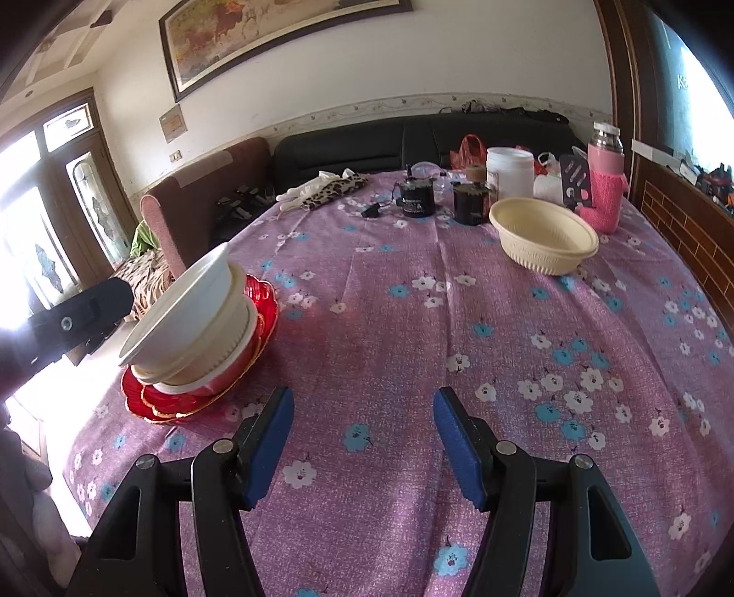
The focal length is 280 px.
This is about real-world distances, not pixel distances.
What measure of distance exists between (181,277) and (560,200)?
0.64 meters

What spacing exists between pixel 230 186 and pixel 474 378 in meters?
1.65

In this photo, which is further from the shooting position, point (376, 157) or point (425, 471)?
point (376, 157)

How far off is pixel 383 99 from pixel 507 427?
1.79 metres

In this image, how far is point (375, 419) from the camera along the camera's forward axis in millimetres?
206

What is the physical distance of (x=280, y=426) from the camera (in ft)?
0.31

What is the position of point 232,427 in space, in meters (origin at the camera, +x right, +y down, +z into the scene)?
(-0.116, 0.099, 0.218)

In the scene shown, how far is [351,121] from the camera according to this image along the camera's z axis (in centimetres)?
146.0

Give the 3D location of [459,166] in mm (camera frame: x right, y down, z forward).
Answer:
(411, -638, 1024)

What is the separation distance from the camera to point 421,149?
125.3 cm

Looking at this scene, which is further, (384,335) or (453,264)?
(453,264)

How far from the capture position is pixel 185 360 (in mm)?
172

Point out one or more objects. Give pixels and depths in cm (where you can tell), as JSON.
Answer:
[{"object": "pink-sleeved bottle", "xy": [606, 184]}, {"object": "leopard-print pouch", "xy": [337, 191], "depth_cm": 58.8}, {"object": "white tub", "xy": [509, 172], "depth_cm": 35.9}, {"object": "red plates", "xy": [264, 294], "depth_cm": 28.5}, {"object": "cream bowl", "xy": [544, 241]}]

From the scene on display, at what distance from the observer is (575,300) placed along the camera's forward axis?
0.813 feet

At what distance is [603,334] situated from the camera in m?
0.21

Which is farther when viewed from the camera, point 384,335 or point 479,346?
point 384,335

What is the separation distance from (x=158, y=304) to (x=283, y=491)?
9.33 inches

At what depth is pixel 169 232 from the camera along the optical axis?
3.605ft
